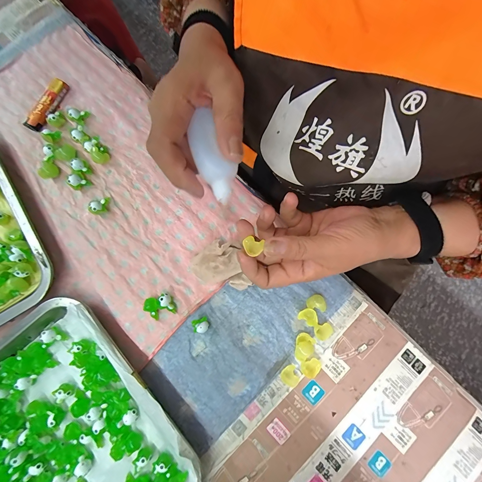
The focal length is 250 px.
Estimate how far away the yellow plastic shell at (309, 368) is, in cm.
27.7
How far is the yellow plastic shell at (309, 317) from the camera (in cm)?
28.6
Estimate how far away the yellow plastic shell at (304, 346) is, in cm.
28.0
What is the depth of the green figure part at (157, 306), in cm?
28.6
